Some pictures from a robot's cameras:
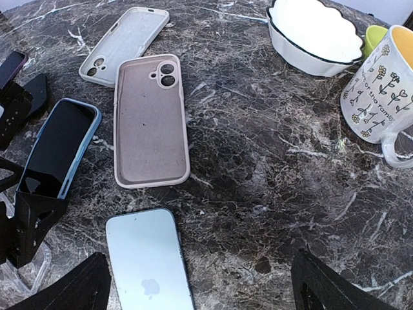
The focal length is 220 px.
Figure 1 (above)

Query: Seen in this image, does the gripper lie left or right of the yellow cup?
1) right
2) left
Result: 2
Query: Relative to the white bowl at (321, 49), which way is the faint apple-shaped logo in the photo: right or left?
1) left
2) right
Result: 1
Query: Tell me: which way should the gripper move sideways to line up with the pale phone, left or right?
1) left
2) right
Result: 1
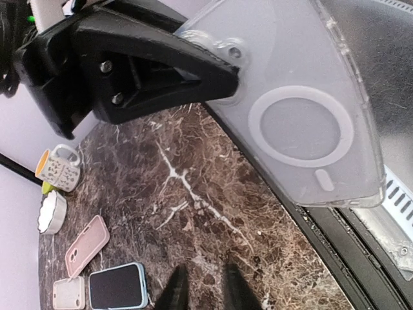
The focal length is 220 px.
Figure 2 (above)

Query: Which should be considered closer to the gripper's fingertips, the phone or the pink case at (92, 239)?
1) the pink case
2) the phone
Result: 2
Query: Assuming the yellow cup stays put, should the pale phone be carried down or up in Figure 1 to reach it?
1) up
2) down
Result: 1
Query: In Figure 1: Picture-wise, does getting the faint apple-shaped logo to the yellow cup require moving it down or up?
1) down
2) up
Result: 2
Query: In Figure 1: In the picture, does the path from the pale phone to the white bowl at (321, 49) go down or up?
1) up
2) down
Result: 1
